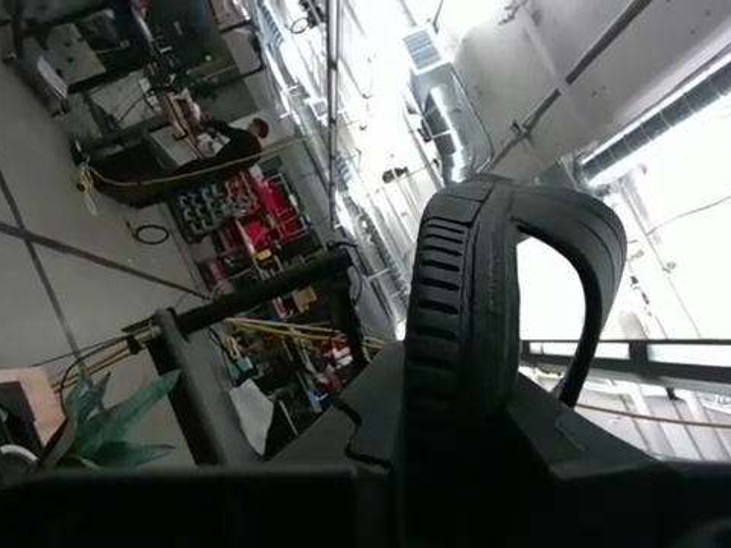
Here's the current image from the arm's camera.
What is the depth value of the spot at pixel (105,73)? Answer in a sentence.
The distance between the camera and the spot at pixel (105,73) comes out to 368cm.
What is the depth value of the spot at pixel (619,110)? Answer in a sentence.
The distance between the camera and the spot at pixel (619,110) comes out to 244cm.
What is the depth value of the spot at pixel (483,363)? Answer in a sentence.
The distance between the camera and the spot at pixel (483,363) comes out to 8cm.
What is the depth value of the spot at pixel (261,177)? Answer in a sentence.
The distance between the camera and the spot at pixel (261,177) comes out to 507cm.
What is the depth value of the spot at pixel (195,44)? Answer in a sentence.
The distance between the camera and the spot at pixel (195,44) comes out to 368cm.
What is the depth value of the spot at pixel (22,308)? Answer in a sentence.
The distance between the camera and the spot at pixel (22,308) comes out to 226cm.
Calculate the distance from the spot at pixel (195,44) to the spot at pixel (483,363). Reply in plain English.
Straight-line distance, the spot at pixel (195,44) to the spot at pixel (483,363): 417cm.
